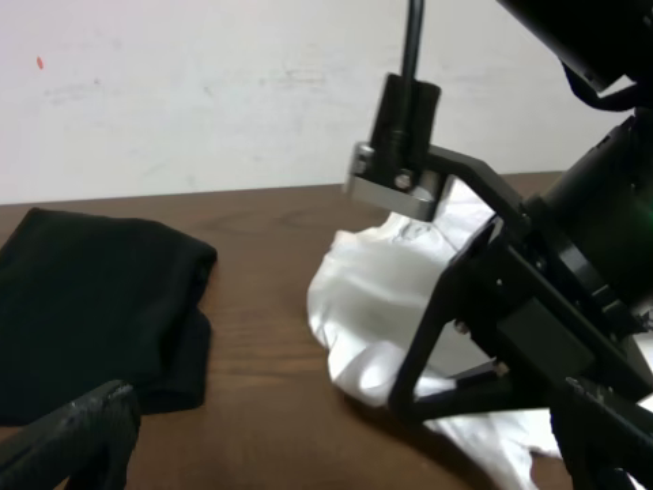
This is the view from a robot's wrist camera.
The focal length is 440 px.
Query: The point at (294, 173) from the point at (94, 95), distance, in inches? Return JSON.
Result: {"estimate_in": 10.0}
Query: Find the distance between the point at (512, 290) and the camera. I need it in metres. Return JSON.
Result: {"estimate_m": 0.143}
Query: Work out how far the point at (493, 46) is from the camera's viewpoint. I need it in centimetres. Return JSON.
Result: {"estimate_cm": 57.2}
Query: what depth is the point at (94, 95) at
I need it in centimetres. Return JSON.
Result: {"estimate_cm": 52.9}
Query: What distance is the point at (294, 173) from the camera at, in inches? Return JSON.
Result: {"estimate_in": 24.0}
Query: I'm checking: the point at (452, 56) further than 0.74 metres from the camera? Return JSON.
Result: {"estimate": false}
